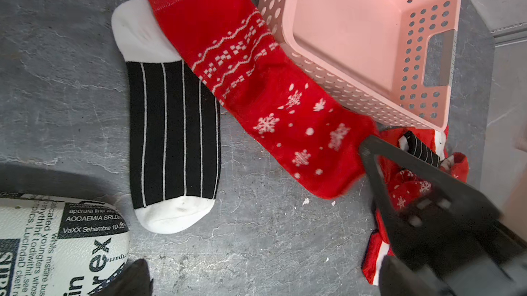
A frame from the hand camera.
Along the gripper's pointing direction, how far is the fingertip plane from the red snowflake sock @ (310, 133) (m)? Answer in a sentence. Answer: Along the tool axis, the red snowflake sock @ (310, 133) sits beyond the tool tip by 0.124 metres.
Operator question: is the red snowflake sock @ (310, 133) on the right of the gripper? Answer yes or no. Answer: yes
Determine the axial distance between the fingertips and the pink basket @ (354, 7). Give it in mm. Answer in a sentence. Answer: The forward distance from the fingertips along the gripper's axis to the pink basket @ (354, 7) is 328 millimetres.
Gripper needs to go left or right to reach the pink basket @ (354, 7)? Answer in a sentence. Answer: Relative to the end effector, the pink basket @ (354, 7) falls on the right.
